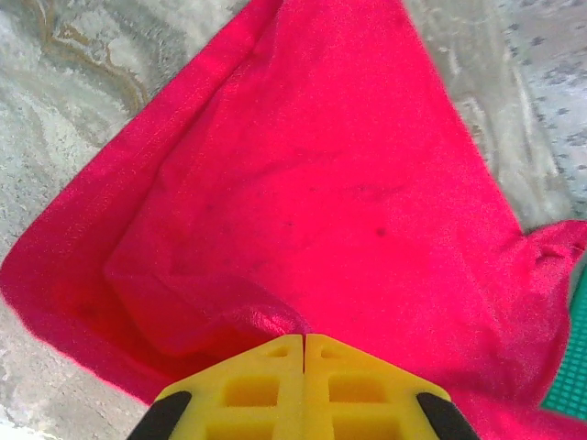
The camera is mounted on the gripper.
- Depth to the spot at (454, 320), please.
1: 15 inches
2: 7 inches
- 1
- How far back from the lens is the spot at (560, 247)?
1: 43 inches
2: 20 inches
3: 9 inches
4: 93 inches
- 2
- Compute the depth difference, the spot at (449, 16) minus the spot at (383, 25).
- 2 inches
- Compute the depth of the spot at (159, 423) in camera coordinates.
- 2 inches
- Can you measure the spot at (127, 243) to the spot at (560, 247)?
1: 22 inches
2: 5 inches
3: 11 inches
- 1
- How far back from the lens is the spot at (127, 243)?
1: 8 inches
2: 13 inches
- 1
